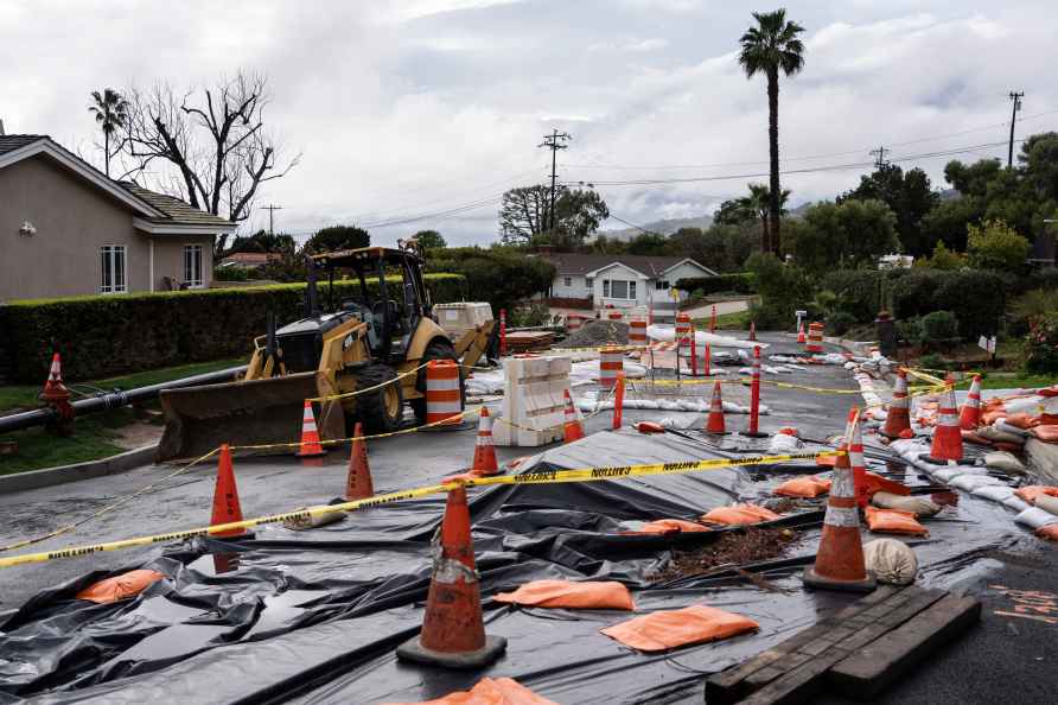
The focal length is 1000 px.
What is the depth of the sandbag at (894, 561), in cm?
629.1
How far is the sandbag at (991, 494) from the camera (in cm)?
852.3
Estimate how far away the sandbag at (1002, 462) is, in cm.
950.8
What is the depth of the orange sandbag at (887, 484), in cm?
823.4
